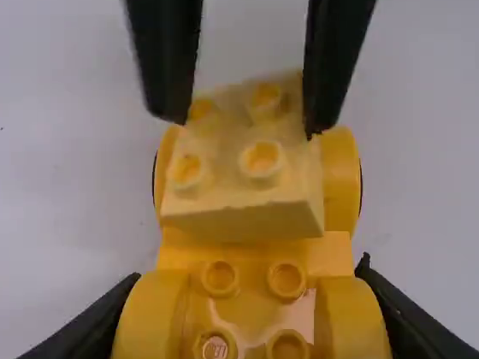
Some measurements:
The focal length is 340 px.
In the left-right direction, how far is the pale yellow block at pixel (242, 173) from the fingers?
left 0.2 centimeters
how far away is the pale yellow block at pixel (242, 173) from the camera in this shot
6.7 centimeters
In the wrist camera image, does the gripper need to move up or down to point straight at the pale yellow block at pixel (242, 173)?
up
